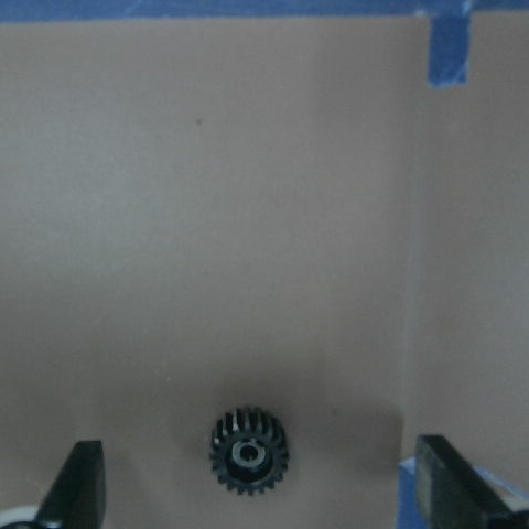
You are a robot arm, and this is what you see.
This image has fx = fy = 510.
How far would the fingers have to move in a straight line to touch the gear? Approx. 0.017 m.
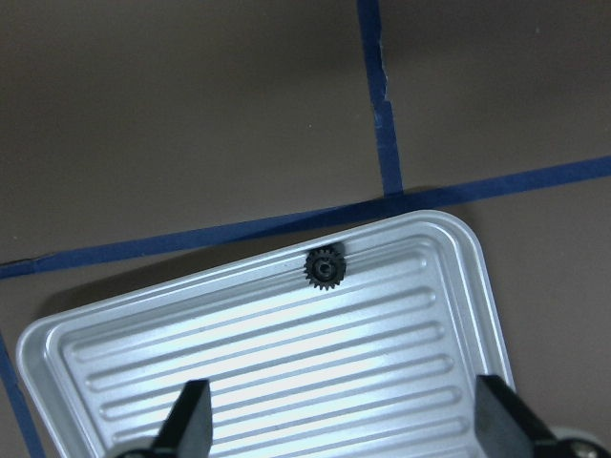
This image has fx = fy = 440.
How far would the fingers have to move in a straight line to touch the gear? Approx. 0.069 m.
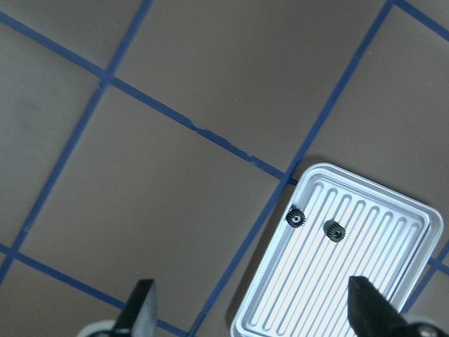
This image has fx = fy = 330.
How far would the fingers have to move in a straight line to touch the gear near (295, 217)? Approx. 0.250 m.
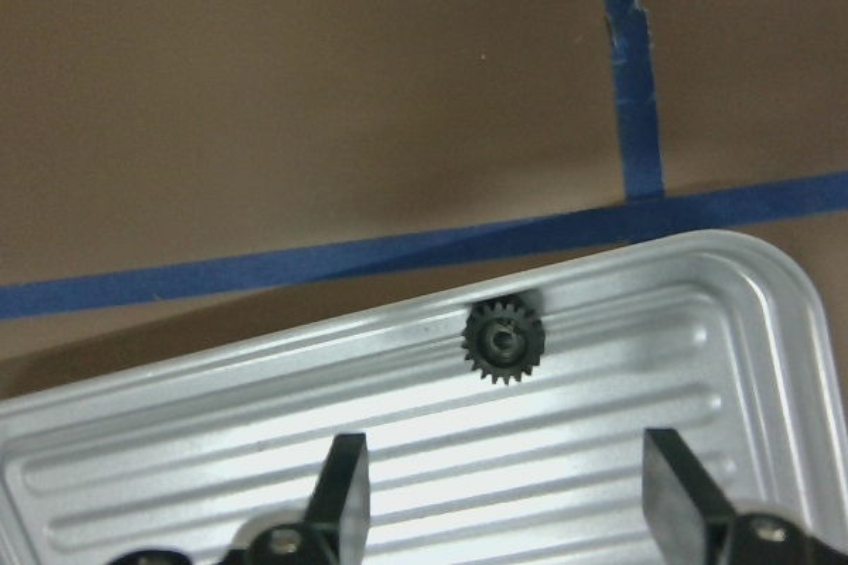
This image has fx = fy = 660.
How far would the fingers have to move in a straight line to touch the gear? Approx. 0.032 m.
